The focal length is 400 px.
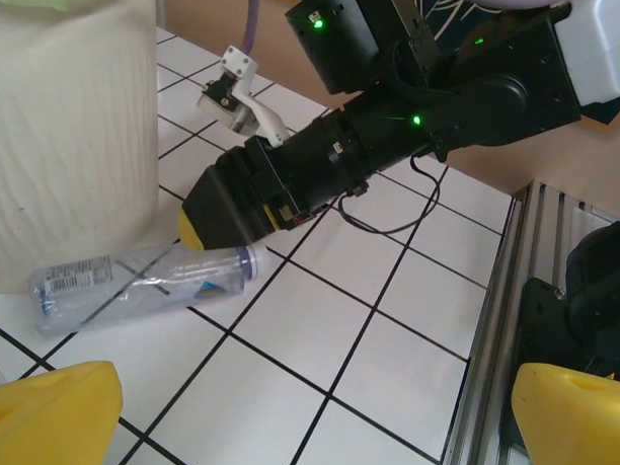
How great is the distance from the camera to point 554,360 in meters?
0.34

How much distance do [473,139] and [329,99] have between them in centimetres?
48.4

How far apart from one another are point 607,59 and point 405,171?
1.191 feet

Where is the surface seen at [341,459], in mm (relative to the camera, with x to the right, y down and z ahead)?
(24, 169, 296)

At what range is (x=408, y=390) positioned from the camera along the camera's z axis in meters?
0.34

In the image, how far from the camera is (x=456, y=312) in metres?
0.41

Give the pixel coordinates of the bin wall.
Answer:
(69, 123)

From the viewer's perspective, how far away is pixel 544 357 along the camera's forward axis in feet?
1.16

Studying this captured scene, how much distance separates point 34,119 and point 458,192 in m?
0.48

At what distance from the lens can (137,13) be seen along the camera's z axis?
9.43 inches

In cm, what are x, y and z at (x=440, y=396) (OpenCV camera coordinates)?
(11.3, 14.2, 34.4)

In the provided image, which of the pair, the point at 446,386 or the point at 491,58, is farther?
the point at 446,386

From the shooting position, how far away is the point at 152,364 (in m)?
0.32

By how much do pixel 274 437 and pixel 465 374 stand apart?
18.4cm

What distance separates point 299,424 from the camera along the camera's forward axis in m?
0.31

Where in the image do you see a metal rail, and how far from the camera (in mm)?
(495, 325), 403 mm

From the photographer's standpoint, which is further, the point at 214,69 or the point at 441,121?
the point at 214,69

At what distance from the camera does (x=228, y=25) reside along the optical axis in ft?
2.24

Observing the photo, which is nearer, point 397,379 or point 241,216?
point 241,216
